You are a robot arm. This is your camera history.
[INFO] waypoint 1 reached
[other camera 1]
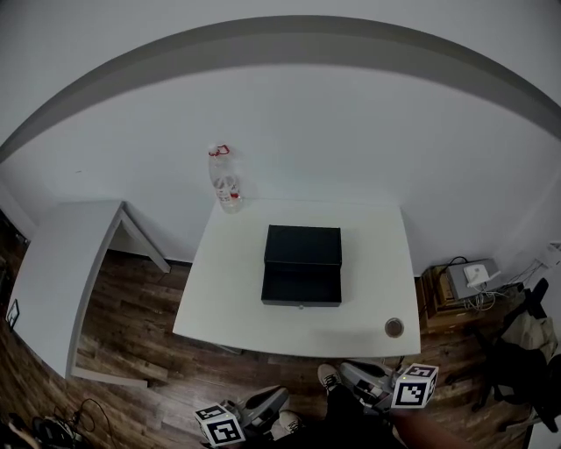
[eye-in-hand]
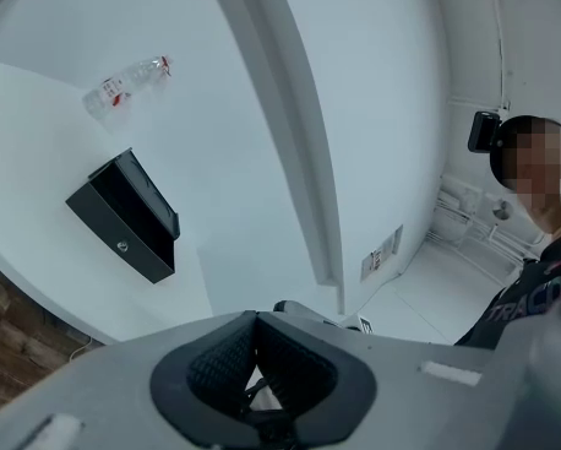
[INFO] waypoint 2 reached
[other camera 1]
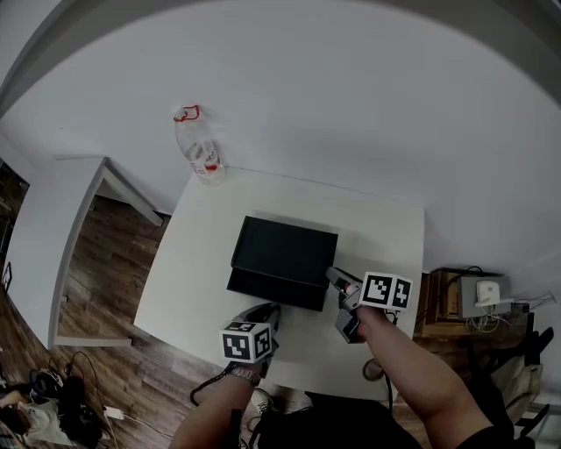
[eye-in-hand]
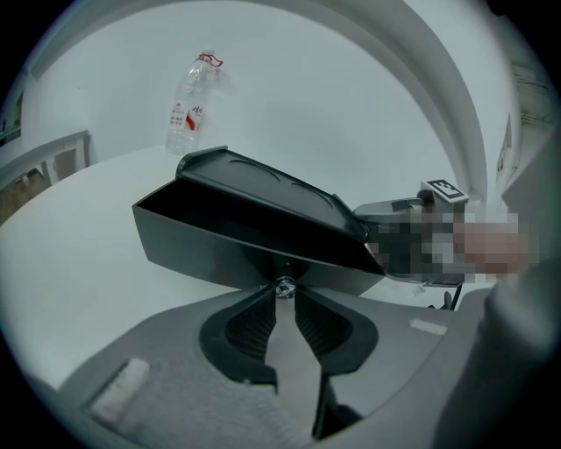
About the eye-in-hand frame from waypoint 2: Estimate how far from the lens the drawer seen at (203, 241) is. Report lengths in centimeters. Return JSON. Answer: {"estimate_cm": 9}
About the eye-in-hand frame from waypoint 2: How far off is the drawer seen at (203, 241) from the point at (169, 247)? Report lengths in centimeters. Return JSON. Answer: {"estimate_cm": 4}
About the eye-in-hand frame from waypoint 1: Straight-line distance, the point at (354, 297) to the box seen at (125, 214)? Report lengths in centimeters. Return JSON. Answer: {"estimate_cm": 195}
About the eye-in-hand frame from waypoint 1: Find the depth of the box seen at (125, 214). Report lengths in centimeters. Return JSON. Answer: {"estimate_cm": 32}
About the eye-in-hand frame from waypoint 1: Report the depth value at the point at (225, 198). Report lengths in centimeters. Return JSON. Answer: {"estimate_cm": 76}
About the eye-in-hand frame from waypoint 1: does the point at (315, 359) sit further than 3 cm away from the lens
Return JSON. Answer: {"estimate": true}
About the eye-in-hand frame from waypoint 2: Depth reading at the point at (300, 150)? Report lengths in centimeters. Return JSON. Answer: {"estimate_cm": 38}
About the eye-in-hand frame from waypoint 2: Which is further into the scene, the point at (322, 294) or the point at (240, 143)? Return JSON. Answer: {"estimate": "point at (240, 143)"}
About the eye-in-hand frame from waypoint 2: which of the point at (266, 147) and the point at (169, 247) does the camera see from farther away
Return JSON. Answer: {"estimate": "point at (266, 147)"}
